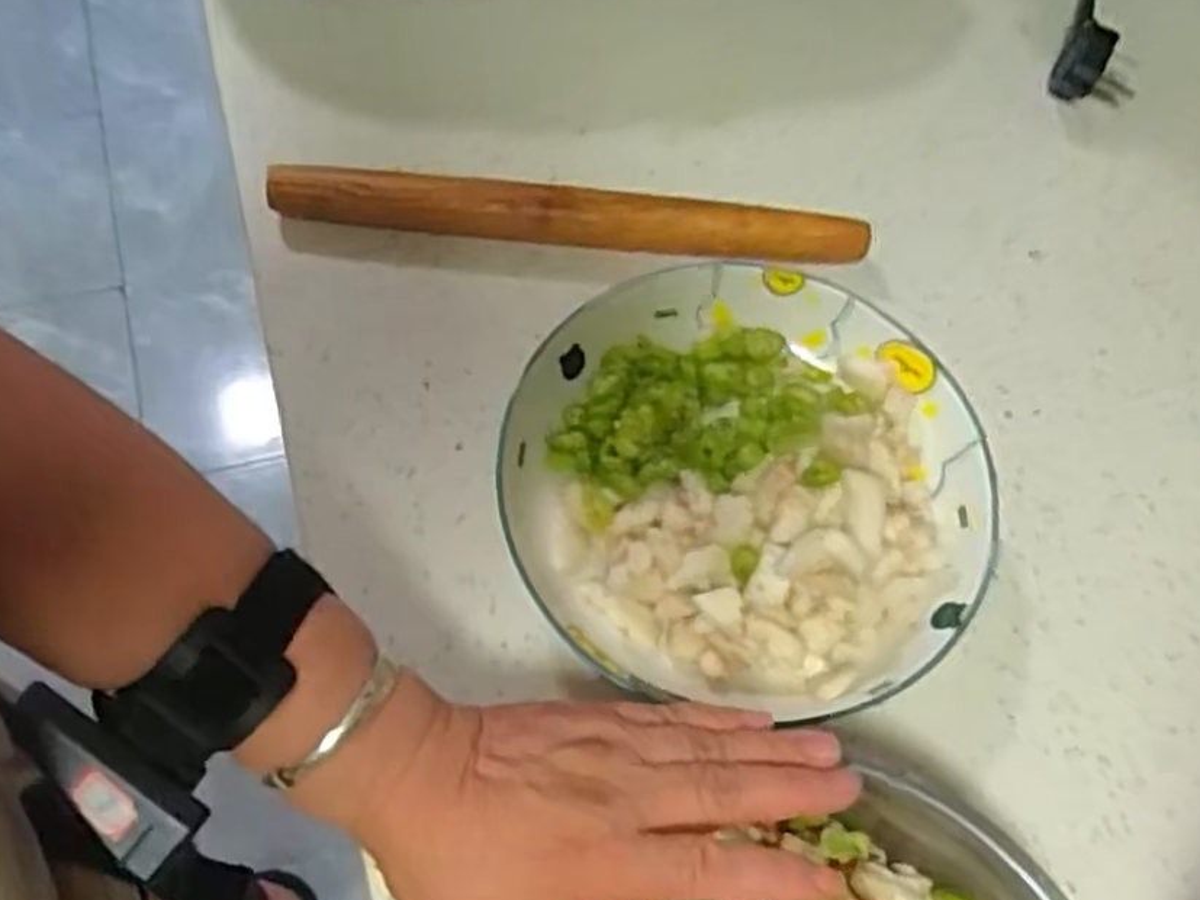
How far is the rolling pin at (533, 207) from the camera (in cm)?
47.7
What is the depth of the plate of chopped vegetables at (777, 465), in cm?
42.0
